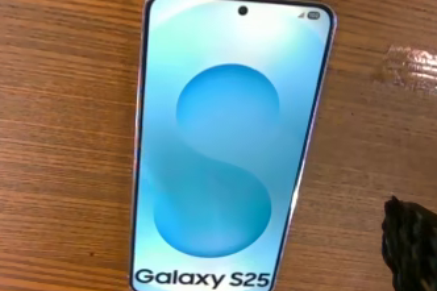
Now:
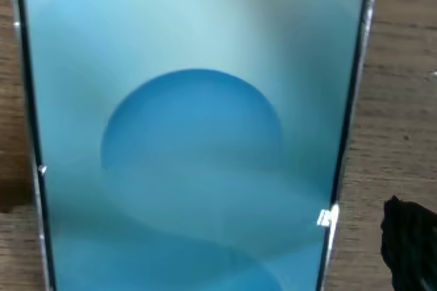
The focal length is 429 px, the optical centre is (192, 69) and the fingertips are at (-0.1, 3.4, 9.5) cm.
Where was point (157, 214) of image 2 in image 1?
[203, 145]
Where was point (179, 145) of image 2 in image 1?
[220, 105]
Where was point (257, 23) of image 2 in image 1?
[270, 42]
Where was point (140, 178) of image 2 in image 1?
[196, 122]
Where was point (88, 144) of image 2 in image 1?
[171, 100]
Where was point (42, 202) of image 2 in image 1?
[140, 131]
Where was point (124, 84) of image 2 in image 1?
[195, 69]
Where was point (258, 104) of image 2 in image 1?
[266, 86]
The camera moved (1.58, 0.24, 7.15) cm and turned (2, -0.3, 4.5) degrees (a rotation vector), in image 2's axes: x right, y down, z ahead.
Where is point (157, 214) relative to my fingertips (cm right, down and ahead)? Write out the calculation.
Same point in image 1: (203, 145)
Lens distortion: small
With the camera's turn undone = (203, 145) rotated by (-2, 0.3, -4.5) degrees = (212, 159)
Disparity in x = 212 - 157 = 55 px
Pixels from centre = 212 - 192 = 20 px
Depth = (focal length · move right - pixels from centre · move ahead) / disparity = (429 · 1.58 - 20 · 7.15) / 55 = (677.82 - 143) / 55 = 534.82 / 55 = 9.7 cm
Right of the camera = (x - centre x) · depth / focal length = (157 - 192) · 9.7 / 429 = -0.8 cm
Down from the camera = (y - centre y) · depth / focal length = (214 - 69) · 9.7 / 429 = 3.3 cm
Offset = (right, down, depth) - fingertips = (-0.8, 3.3, 9.7) - (-0.1, 3.4, 9.5) = (-0.7, -0.1, 0.2) cm
Between the fingers? yes
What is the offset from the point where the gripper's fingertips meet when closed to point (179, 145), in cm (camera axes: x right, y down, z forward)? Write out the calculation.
Same point in image 1: (220, 105)
Lens distortion: small
With the camera's turn undone = (220, 105) rotated by (-2, 0.3, -4.5) degrees = (226, 118)
Disparity in x = 226 - 179 = 47 px
Pixels from centre = 226 - 192 = 34 px
Depth = (focal length · move right - pixels from centre · move ahead) / disparity = (429 · 1.58 - 34 · 7.15) / 47 = (677.82 - 243.1) / 47 = 434.72 / 47 = 9.2 cm
Right of the camera = (x - centre x) · depth / focal length = (179 - 192) · 9.2 / 429 = -0.3 cm
Down from the camera = (y - centre y) · depth / focal length = (145 - 69) · 9.2 / 429 = 1.6 cm
Offset = (right, down, depth) - fingertips = (-0.3, 1.6, 9.2) - (-0.1, 3.4, 9.5) = (-0.2, -1.8, -0.3) cm
Between the fingers? maybe
